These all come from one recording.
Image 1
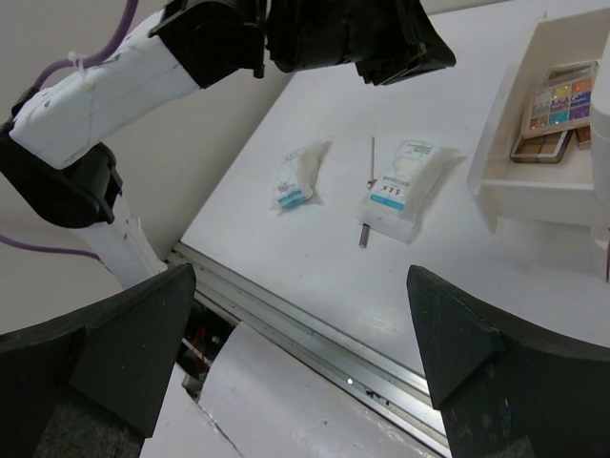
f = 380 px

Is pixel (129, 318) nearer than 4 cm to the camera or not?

no

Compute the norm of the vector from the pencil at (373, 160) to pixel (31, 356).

~65.1 cm

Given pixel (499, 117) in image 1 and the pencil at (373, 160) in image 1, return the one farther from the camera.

the pencil at (373, 160) in image 1

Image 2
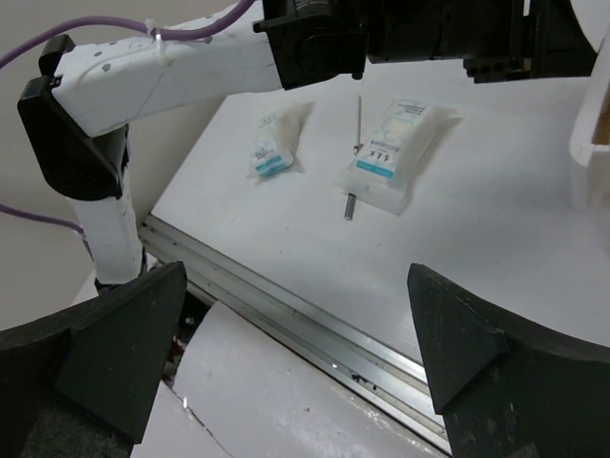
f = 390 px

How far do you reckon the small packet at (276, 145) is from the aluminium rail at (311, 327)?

~30.6 cm

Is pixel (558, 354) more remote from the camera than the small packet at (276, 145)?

no

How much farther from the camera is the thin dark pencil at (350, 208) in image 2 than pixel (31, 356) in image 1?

50.2 cm

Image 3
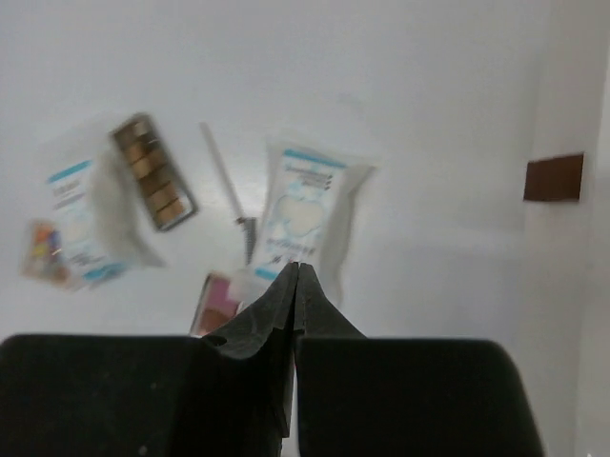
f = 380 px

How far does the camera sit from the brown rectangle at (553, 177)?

~16.7 cm

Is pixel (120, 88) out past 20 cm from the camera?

yes

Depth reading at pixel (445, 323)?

~36.8 cm

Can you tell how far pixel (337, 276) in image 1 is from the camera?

~59.3 cm

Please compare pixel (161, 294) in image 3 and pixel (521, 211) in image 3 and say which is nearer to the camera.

pixel (521, 211) in image 3

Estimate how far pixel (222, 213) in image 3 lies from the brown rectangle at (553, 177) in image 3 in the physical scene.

~32.0 cm

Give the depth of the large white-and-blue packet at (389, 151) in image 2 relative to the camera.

~52.7 cm

